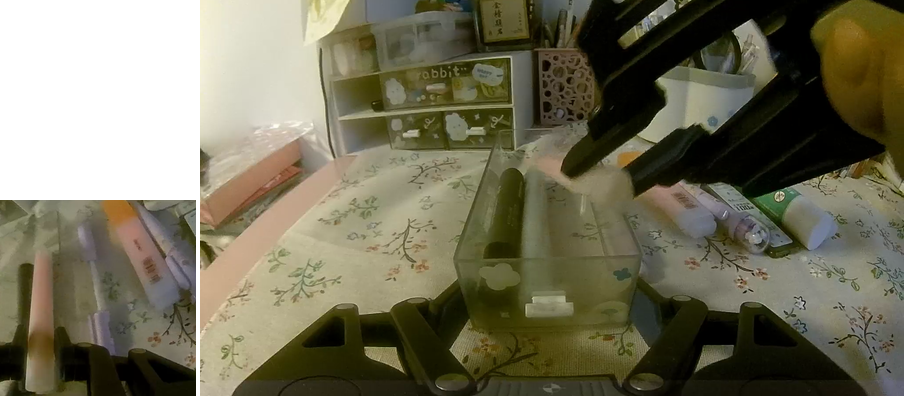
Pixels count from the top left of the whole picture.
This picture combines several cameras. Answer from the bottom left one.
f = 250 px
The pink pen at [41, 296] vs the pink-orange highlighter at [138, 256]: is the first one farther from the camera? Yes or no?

No.

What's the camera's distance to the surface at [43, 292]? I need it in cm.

15.8 cm from the camera.

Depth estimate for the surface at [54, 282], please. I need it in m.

It's roughly 0.239 m from the lens.

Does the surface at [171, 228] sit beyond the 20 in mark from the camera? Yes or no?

No.

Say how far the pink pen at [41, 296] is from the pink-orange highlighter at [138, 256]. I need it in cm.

About 8.5 cm.

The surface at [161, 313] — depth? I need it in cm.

Maybe 18.8 cm.

